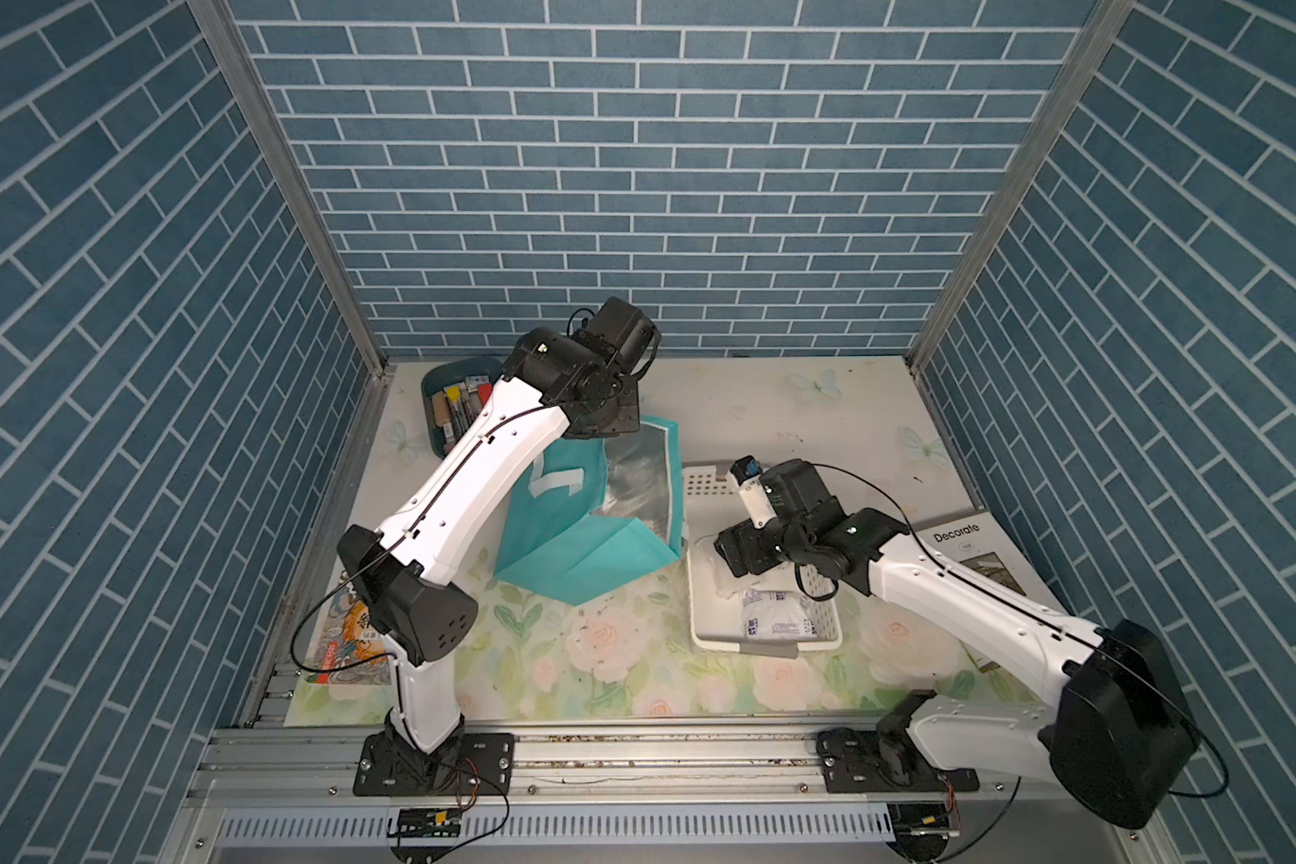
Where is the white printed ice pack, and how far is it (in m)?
(767, 614), 0.855 m
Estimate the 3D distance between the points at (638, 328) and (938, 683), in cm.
69.5
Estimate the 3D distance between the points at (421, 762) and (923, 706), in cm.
57.3
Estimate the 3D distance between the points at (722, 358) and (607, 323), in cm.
74.6
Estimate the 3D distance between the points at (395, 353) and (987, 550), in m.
1.20
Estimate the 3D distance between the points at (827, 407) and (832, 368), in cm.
10.4
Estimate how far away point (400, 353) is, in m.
1.26
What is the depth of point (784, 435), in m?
1.11
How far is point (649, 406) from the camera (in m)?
1.16
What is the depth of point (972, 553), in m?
0.91
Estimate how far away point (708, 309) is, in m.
1.17
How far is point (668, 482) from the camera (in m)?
0.86
